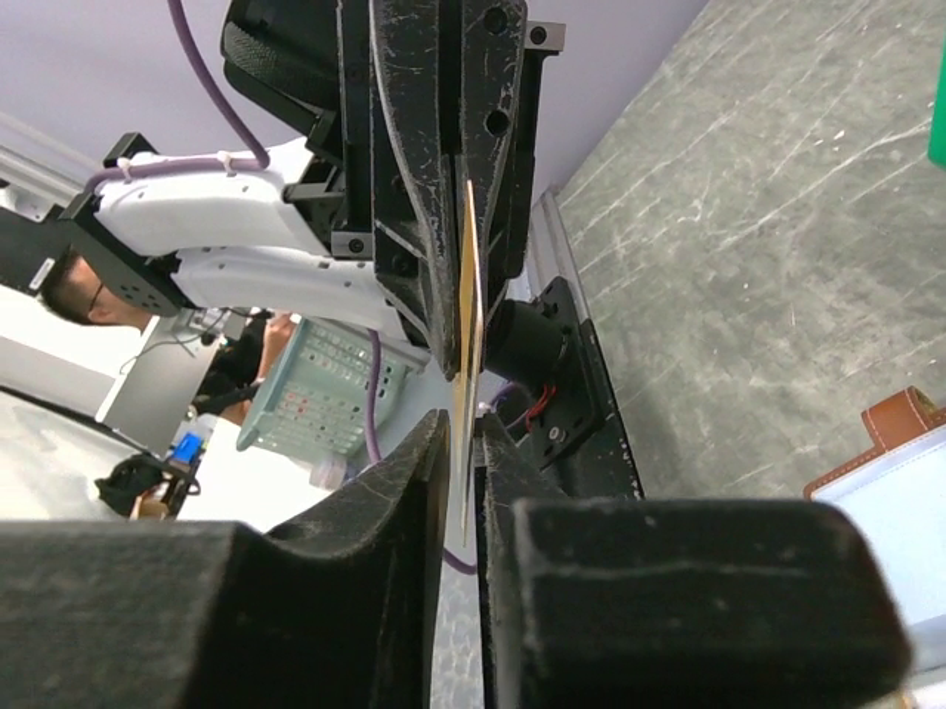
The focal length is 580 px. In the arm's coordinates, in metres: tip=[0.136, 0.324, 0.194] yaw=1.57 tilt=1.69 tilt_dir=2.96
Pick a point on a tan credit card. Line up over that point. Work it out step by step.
Tan credit card: pixel (470, 276)
Where the gripper would land: (890, 616)
Error right in the picture ≈ 0.021 m, after correcting for the viewing angle (in raw pixels, the point is left of the landing spot)
Error up in the picture ≈ 0.027 m
Picture right, in the arm's axes = (cos(yaw), sin(yaw)) = (cos(1.57), sin(1.57)) = (0.001, 1.000)
Picture up, in the arm's axes = (-sin(yaw), cos(yaw)) = (-1.000, 0.001)
Move = error right × picture right + error up × picture up = 0.021 × (0.001, 1.000) + 0.027 × (-1.000, 0.001) = (-0.027, 0.021) m
Goal = tip + move = (0.136, 0.324) + (-0.027, 0.021) = (0.109, 0.345) m
Distance to move = √((-0.027)² + 0.021²) = 0.034 m
Lined up to begin with (within 0.02 m)? 0.034 ≥ 0.02, so no
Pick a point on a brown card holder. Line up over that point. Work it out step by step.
Brown card holder: pixel (908, 414)
Where the gripper would land: (890, 616)
Error right in the picture ≈ 0.051 m
Error up in the picture ≈ 0.055 m
Picture right, in the arm's axes = (cos(yaw), sin(yaw)) = (cos(1.57), sin(1.57)) = (0.001, 1.000)
Picture up, in the arm's axes = (-sin(yaw), cos(yaw)) = (-1.000, 0.001)
Move = error right × picture right + error up × picture up = 0.051 × (0.001, 1.000) + 0.055 × (-1.000, 0.001) = (-0.055, 0.051) m
Goal = tip + move = (0.136, 0.324) + (-0.055, 0.051) = (0.081, 0.375) m
Distance to move = √((-0.055)² + 0.051²) = 0.075 m
Lined up to begin with (within 0.02 m)? 0.075 ≥ 0.02, so no
